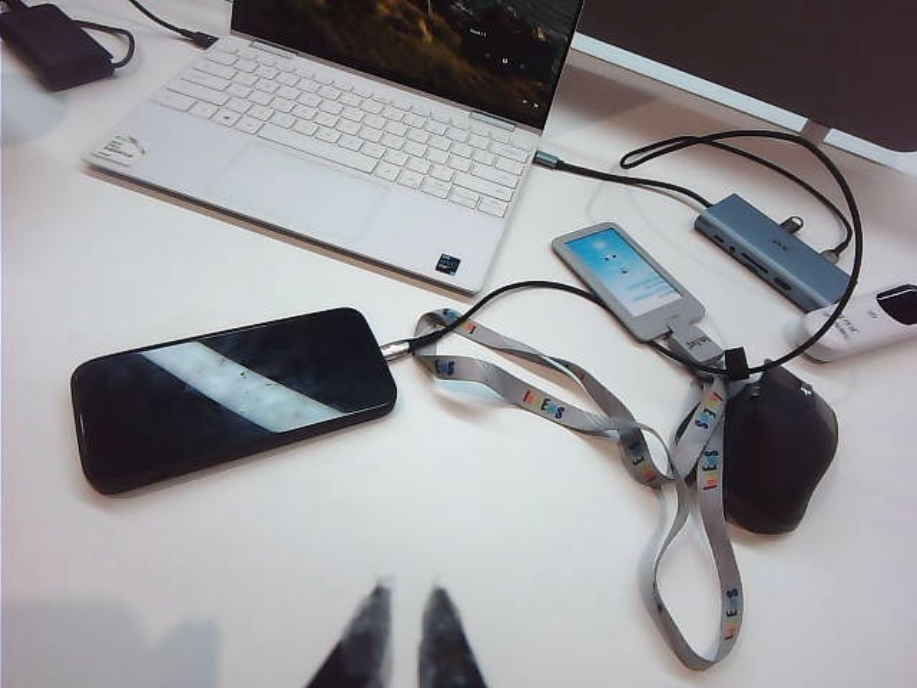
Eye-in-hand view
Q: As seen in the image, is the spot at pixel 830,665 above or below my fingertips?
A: below
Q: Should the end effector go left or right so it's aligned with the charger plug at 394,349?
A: left
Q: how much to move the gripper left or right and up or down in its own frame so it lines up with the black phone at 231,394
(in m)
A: 0.127 m left and 0.133 m down
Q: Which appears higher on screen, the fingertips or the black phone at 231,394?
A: the black phone at 231,394
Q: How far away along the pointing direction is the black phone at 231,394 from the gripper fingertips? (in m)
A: approximately 0.229 m
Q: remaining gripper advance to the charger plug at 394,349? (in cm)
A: approximately 28.1 cm
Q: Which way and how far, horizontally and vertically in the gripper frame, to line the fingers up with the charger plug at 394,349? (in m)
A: 0.042 m left and 0.134 m down
